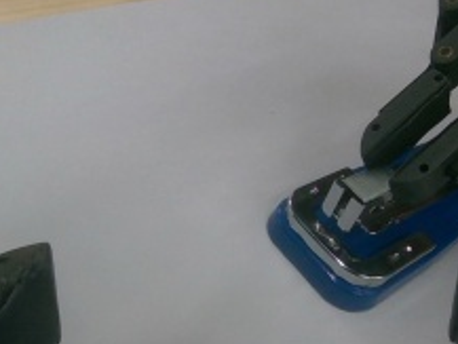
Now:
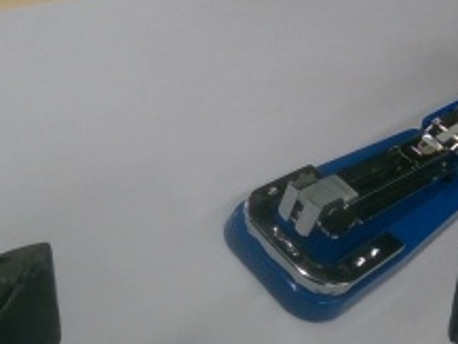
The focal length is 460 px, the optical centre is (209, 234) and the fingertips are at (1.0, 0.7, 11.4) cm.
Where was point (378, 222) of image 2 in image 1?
[412, 222]
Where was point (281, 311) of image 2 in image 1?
[320, 301]
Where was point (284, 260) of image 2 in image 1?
[326, 254]
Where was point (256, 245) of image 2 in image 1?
[298, 240]
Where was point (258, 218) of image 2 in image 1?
[301, 214]
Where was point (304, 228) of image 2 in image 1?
[346, 225]
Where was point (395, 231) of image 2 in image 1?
[427, 230]
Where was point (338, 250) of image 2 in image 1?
[375, 245]
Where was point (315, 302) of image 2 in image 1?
[352, 294]
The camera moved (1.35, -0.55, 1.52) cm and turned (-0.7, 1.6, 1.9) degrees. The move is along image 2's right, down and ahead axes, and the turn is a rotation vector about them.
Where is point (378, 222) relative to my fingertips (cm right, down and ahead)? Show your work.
In image 1: (412, 222)
Lens distortion: small
Corrected for the turn = (412, 222) rotated by (0.7, -1.6, -1.9) degrees = (396, 210)
Parallax in x = 396 - 378 = 18 px
Pixels from centre = 396 - 209 = 187 px
Depth = (focal length * move right - pixels from centre * move ahead) / parallax = (460 * 1.35 - 187 * 1.52) / 18 = (621 - 284.24) / 18 = 336.76 / 18 = 18.7 cm
Right of the camera = (x - centre x) * depth / focal length = (378 - 209) * 18.7 / 460 = 6.9 cm
Down from the camera = (y - centre y) * depth / focal length = (222 - 234) * 18.7 / 460 = -0.5 cm
From the fingertips = (right, down, depth) - fingertips = (6.9, -0.5, 18.7) - (1.0, 0.7, 11.4) = (5.9, -1.2, 7.3) cm
If I closed now, would that point be between the fingertips? no
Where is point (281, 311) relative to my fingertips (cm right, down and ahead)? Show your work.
In image 1: (320, 301)
Lens distortion: small
Corrected for the turn = (320, 301) rotated by (0.7, -1.6, -1.9) degrees = (308, 291)
Parallax in x = 308 - 281 = 27 px
Pixels from centre = 308 - 209 = 99 px
Depth = (focal length * move right - pixels from centre * move ahead) / parallax = (460 * 1.35 - 99 * 1.52) / 27 = (621 - 150.48) / 27 = 470.52 / 27 = 17.4 cm
Right of the camera = (x - centre x) * depth / focal length = (281 - 209) * 17.4 / 460 = 2.7 cm
Down from the camera = (y - centre y) * depth / focal length = (311 - 234) * 17.4 / 460 = 2.9 cm
From the fingertips = (right, down, depth) - fingertips = (2.7, 2.9, 17.4) - (1.0, 0.7, 11.4) = (1.7, 2.2, 6.0) cm
If I closed now, would that point be between the fingertips? no
